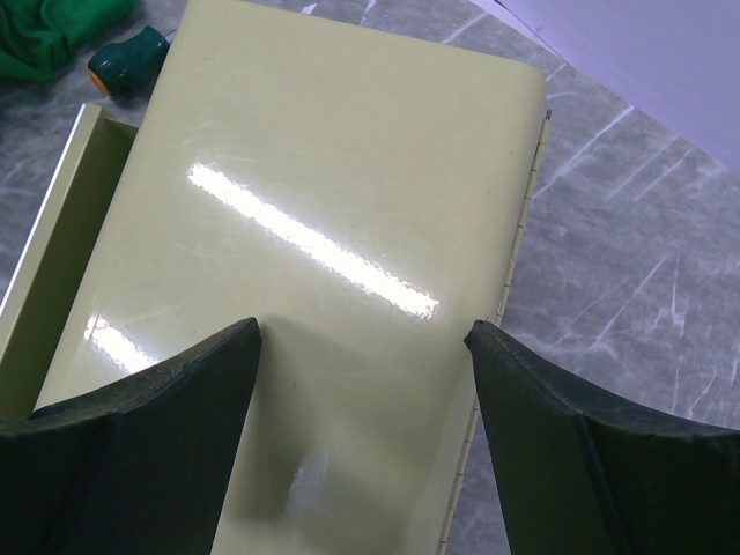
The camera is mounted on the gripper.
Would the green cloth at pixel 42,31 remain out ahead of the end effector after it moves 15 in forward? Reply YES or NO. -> NO
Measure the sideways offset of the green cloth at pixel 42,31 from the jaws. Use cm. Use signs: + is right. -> -24.4
